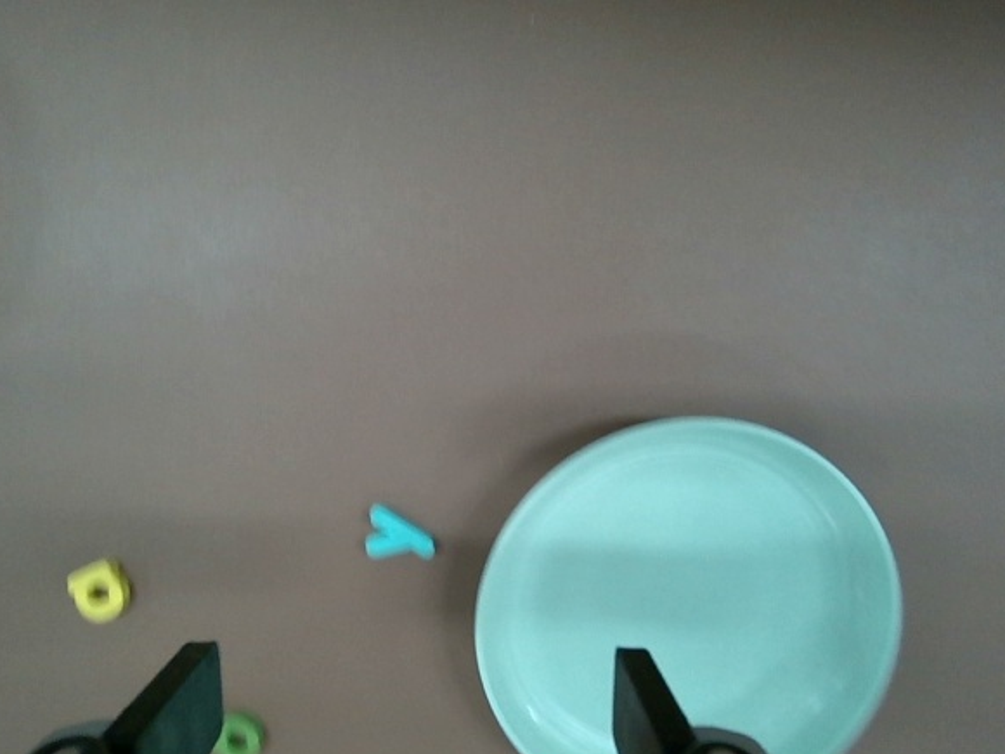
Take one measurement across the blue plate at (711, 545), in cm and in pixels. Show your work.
Real size ≈ 19.6 cm
Opposite edges: (476, 636), (897, 579)
Size in the image = √((897 - 476)² + (636 - 579)²) = 425 px
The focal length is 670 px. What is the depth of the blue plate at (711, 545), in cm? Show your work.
Distance = focal length · real size / size in the image = 670 · 19.6 / 425 = 30.9 cm
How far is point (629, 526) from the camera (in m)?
0.323
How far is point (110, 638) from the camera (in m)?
0.340
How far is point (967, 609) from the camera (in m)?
0.336
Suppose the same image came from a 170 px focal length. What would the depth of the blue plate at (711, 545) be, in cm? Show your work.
Distance = focal length · real size / size in the image = 170 · 19.6 / 425 = 7.8 cm
